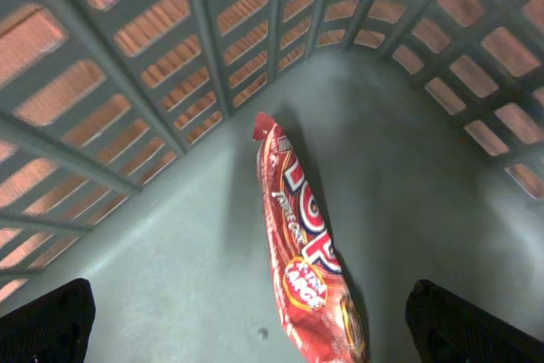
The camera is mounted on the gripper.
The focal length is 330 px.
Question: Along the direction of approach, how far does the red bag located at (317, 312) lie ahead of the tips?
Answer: 6.0 cm.

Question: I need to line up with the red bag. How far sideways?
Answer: 3.8 cm right.

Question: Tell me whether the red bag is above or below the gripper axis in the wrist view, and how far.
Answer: 7.2 cm down.

